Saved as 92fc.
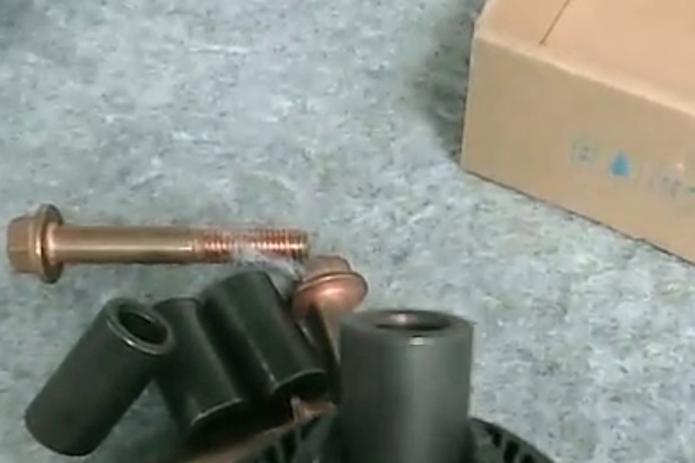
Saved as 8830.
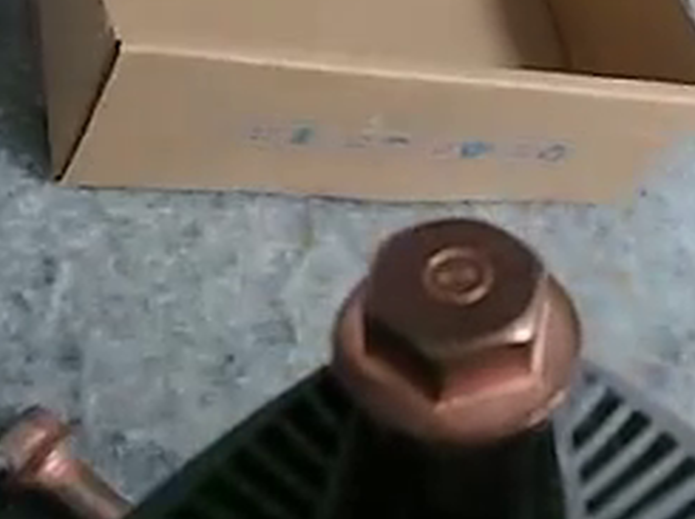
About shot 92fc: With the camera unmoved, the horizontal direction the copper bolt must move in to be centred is right.
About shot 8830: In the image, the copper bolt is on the right.
